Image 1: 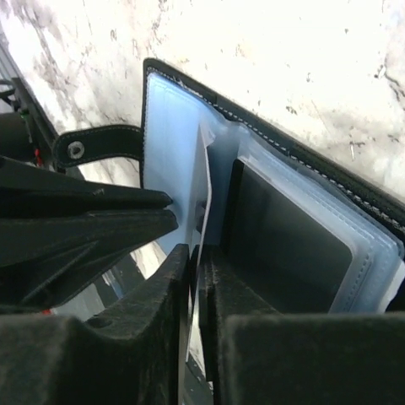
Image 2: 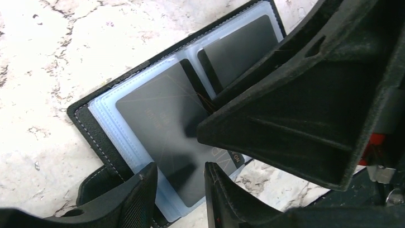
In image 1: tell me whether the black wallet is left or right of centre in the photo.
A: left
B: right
B: right
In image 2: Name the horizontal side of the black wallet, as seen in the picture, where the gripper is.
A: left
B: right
B: right
